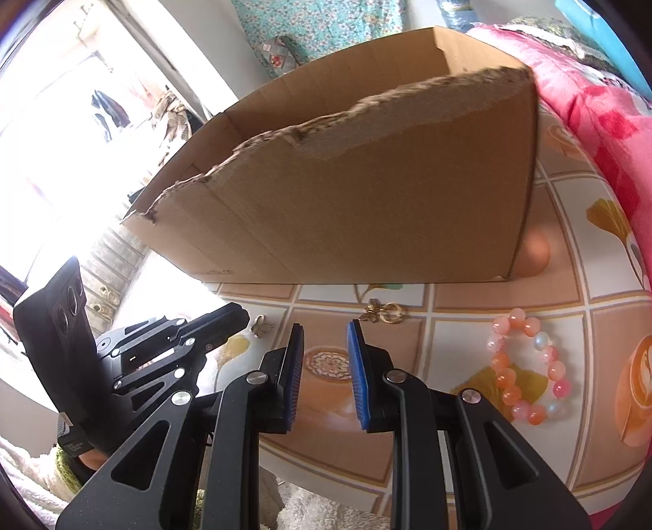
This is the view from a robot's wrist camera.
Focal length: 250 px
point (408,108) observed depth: 59 mm.
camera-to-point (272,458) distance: 120 mm.
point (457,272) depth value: 122 mm.
